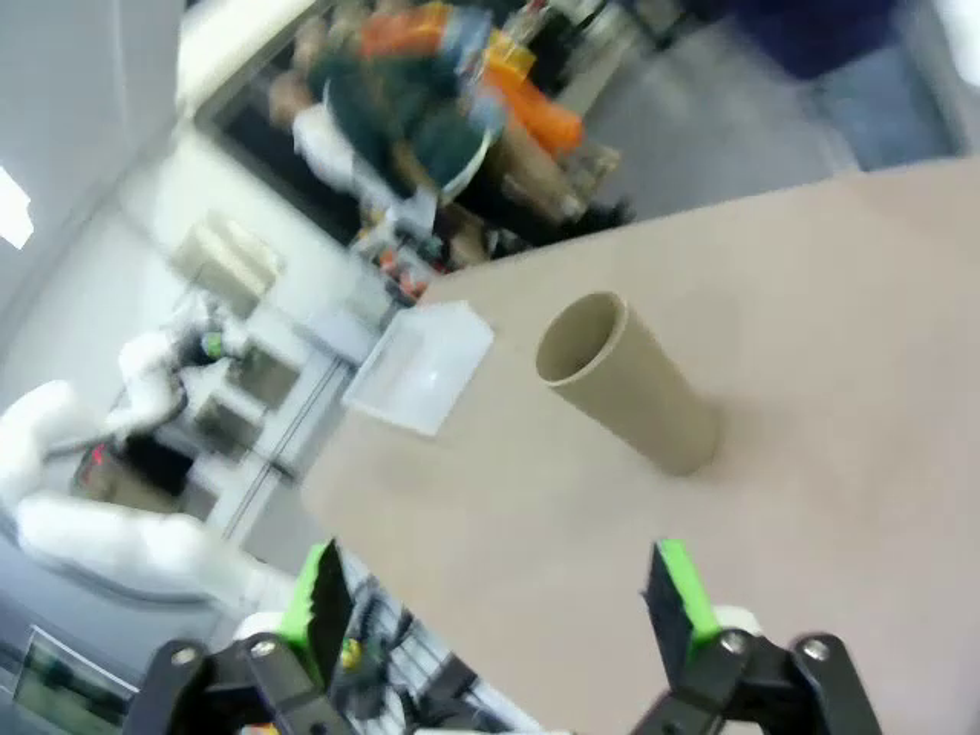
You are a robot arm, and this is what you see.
<question>Find the true width of the tan cup.</question>
<answer>2.7 inches</answer>
<question>What's the depth to the tan cup?</question>
<answer>15.2 inches</answer>
